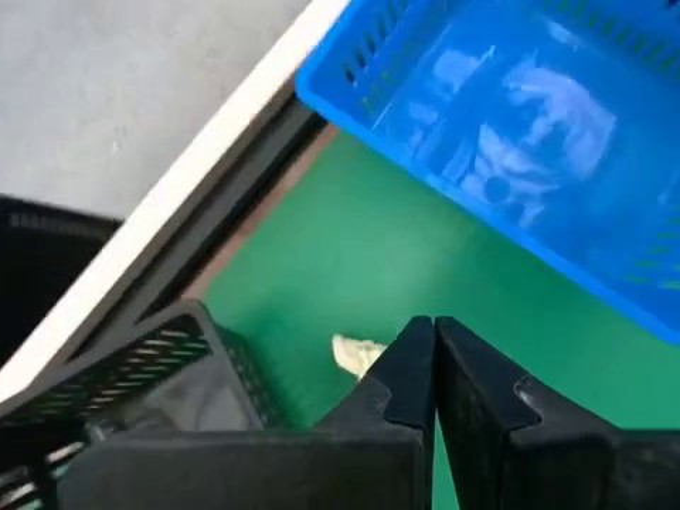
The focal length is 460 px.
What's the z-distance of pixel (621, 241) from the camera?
17.4cm
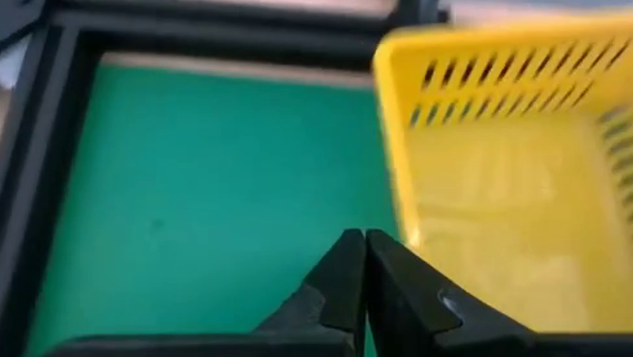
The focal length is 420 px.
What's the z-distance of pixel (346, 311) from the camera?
6.4cm
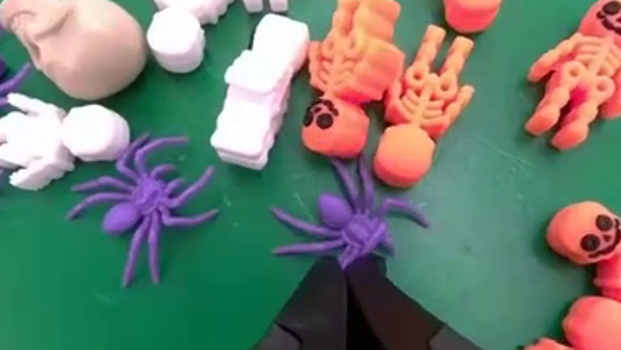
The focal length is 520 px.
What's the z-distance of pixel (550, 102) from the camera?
11.1cm
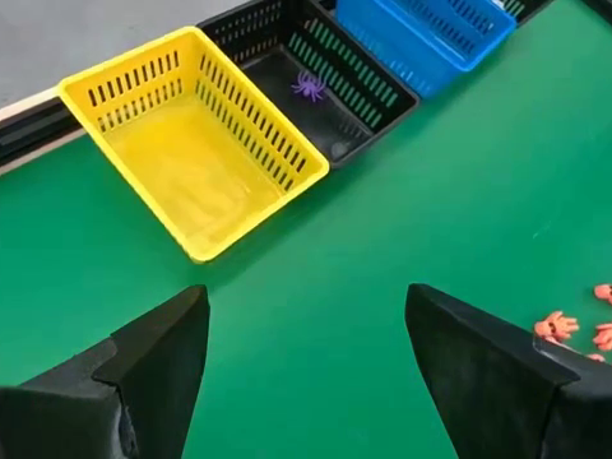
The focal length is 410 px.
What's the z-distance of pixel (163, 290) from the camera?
26.8cm
